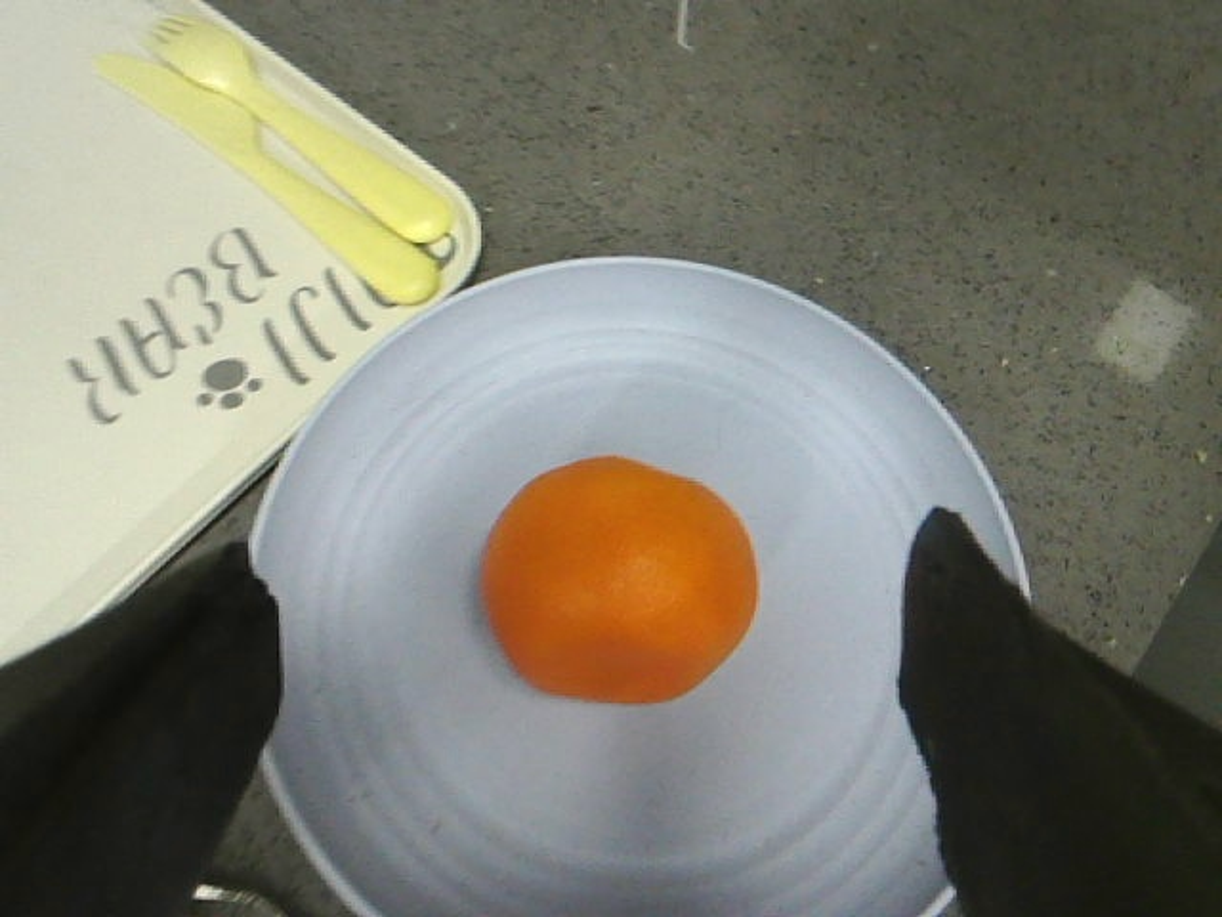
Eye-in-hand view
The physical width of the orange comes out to 0.07 meters.
